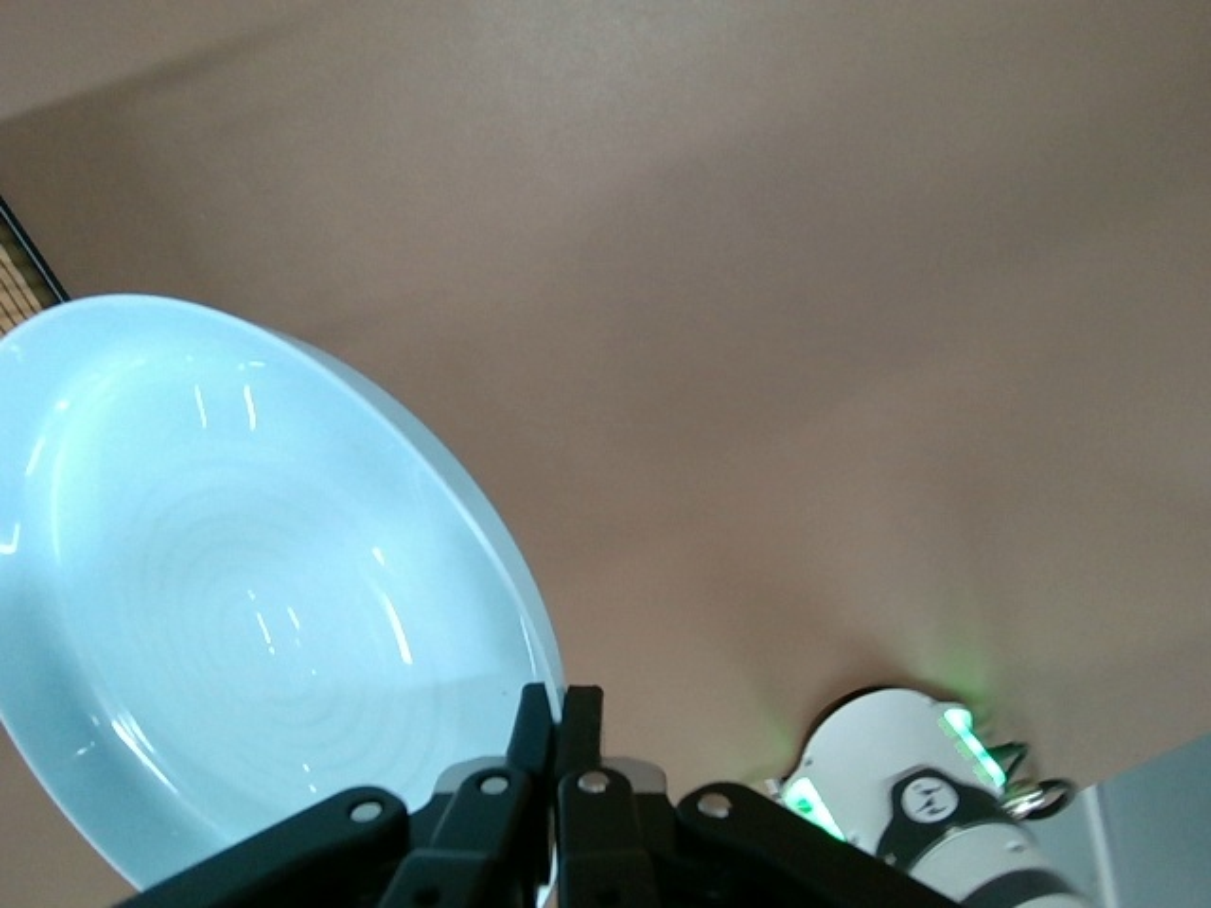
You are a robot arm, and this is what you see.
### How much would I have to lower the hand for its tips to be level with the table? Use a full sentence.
The fingertips are 0.362 meters off the table.

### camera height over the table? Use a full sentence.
The lens's height over the table is 0.494 meters.

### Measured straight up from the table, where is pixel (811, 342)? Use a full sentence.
Measured up from the table, pixel (811, 342) is at 0.000 meters.

